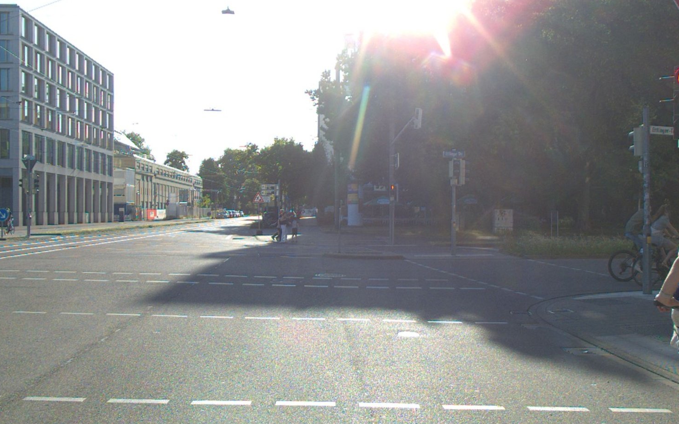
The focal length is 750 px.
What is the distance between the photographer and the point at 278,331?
32.7ft

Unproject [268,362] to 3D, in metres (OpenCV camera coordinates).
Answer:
(-0.75, 1.53, 7.91)

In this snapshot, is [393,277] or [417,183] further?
[417,183]

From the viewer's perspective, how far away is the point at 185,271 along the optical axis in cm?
1904

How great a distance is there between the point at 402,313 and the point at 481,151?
32335 millimetres

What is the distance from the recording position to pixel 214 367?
7630 mm

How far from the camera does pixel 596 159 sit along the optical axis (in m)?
42.9

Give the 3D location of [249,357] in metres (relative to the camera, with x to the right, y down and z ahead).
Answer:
(-1.00, 1.53, 8.19)

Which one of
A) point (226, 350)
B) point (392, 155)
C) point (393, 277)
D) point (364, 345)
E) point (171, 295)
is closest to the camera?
point (226, 350)

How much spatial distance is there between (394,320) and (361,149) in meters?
39.3

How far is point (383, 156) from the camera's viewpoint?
47.1 m

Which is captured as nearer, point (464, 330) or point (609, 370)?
point (609, 370)

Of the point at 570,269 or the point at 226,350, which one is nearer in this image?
the point at 226,350

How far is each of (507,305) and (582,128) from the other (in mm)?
32911

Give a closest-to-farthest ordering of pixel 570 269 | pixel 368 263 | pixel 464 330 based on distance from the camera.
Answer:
pixel 464 330
pixel 570 269
pixel 368 263

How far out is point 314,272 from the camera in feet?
63.3

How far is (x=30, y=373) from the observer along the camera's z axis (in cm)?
710

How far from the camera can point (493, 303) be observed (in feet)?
44.9

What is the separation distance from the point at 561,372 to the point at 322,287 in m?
8.70

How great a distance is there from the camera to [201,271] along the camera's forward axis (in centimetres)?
1908

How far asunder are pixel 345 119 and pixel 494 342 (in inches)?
1535

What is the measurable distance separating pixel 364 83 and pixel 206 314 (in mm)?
40848

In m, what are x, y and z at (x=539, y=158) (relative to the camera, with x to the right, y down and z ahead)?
(12.10, -3.12, 45.18)
